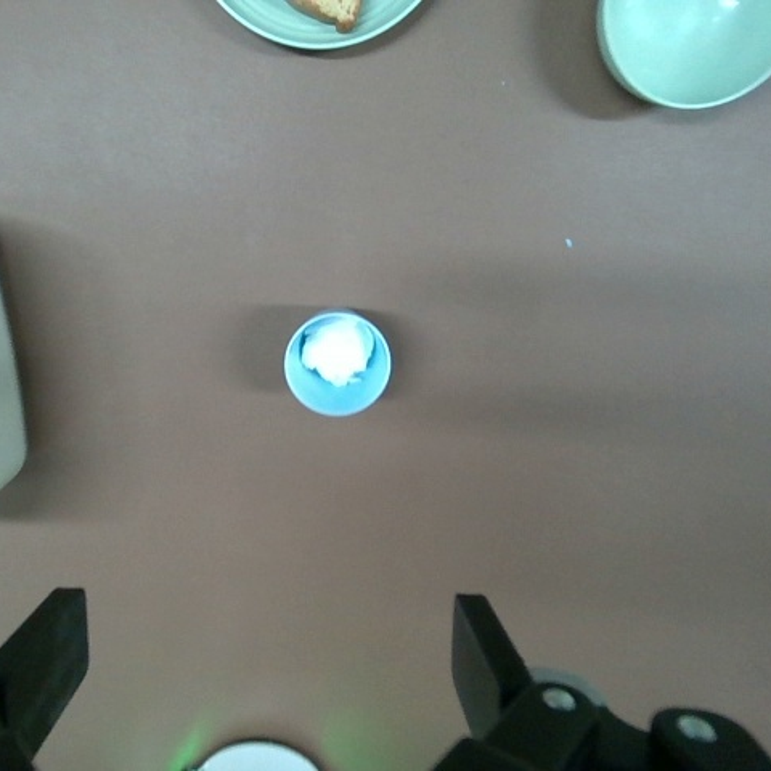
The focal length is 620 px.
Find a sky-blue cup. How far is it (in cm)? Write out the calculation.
Location: (331, 400)
Edge pixels: (300, 401), (375, 326)
Apparent span = sqrt((375 - 300)^2 + (401 - 326)^2) = 106 px
True span ≈ 8.3 cm
Depth = focal length * true span / apparent span = 620 * 8.3 / 106 = 48.5 cm
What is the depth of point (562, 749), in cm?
9.2
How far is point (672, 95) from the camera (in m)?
0.442
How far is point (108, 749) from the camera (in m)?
0.678
